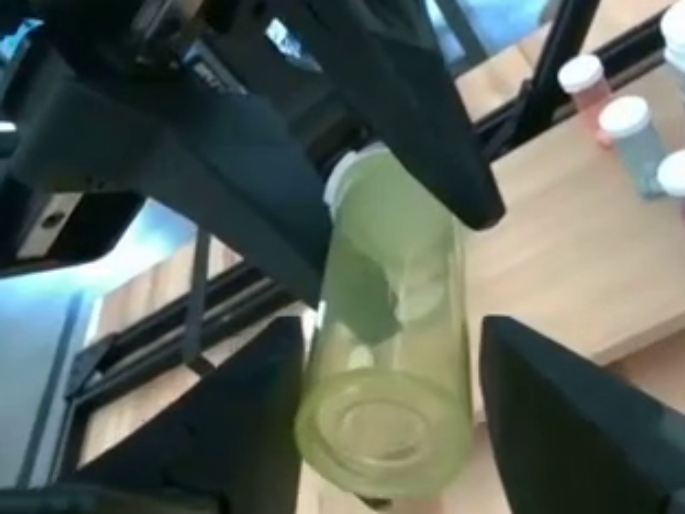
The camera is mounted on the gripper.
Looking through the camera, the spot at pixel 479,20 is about 95 in away.
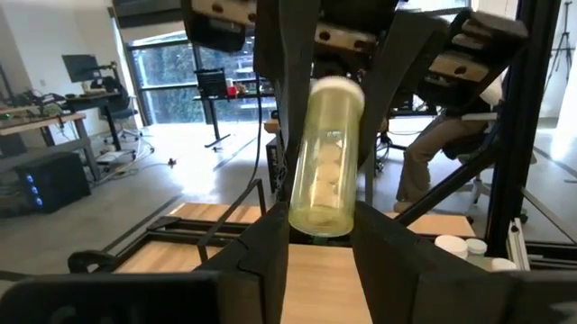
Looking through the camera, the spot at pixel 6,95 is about 126 in away.
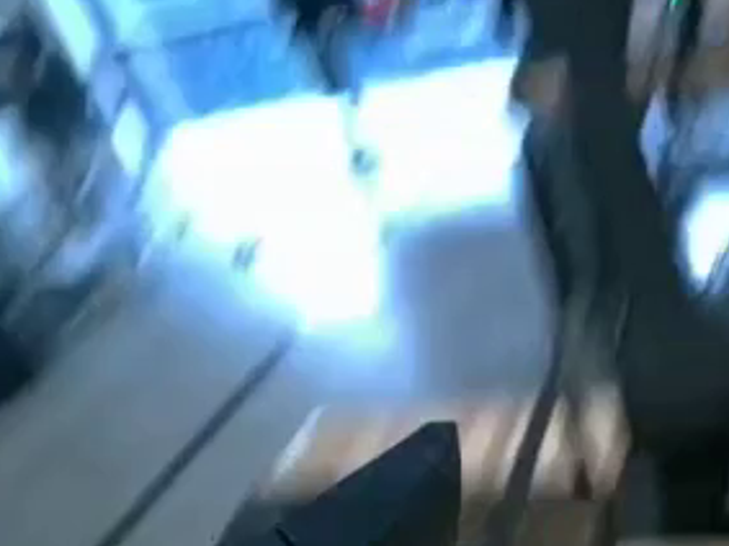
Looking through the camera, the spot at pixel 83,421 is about 120 in away.
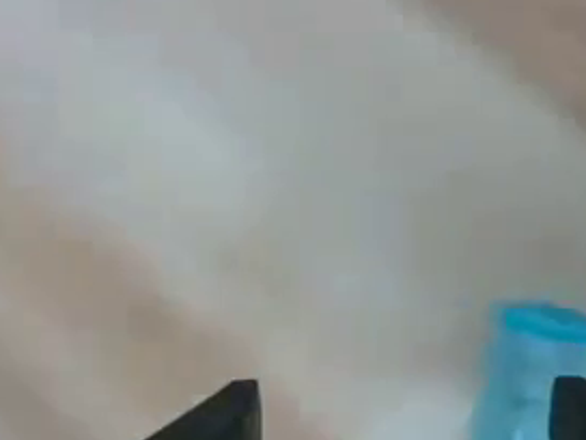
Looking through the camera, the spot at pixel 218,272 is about 7 in away.
